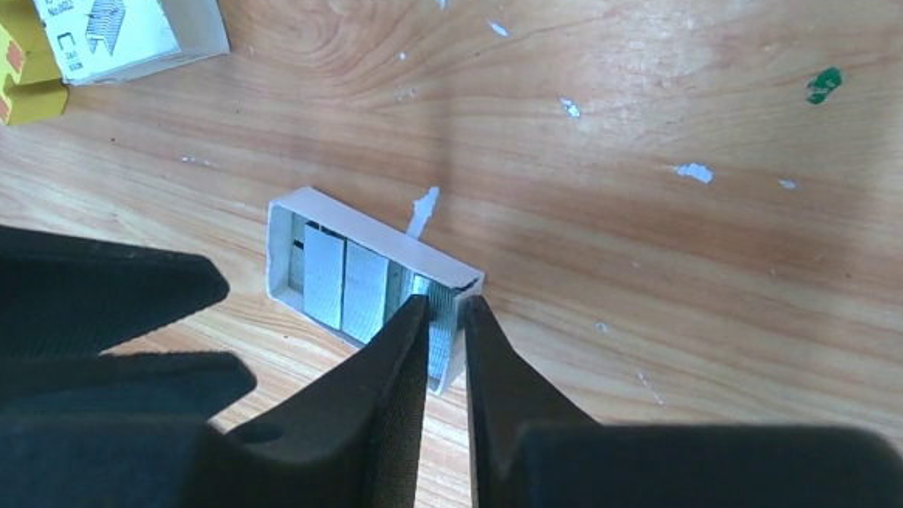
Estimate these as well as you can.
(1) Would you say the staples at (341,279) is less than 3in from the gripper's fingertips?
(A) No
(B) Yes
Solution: B
